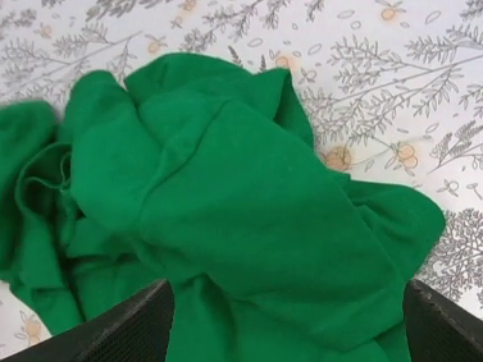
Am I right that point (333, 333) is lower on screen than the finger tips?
Yes.
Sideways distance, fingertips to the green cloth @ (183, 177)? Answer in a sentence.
Measured left/right from the fingertips, the green cloth @ (183, 177) sits 5.6 cm to the left.
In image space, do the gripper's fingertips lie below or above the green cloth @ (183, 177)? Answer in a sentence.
The gripper's fingertips appear below the green cloth @ (183, 177) in the 2D image.
